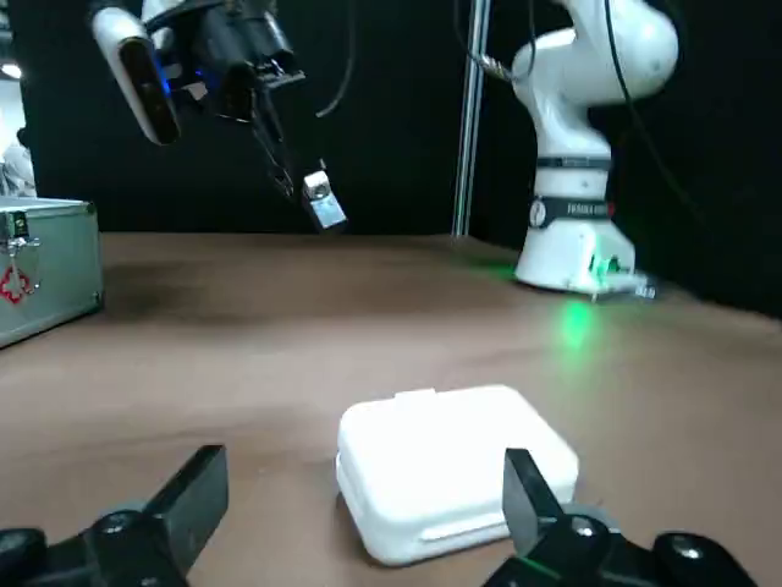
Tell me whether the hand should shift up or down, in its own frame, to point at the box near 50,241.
Move up.
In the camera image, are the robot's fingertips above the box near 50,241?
No.
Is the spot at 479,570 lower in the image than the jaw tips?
Yes.
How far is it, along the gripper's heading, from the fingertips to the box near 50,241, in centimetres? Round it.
29 cm forward.
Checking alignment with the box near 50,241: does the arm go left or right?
That's left.
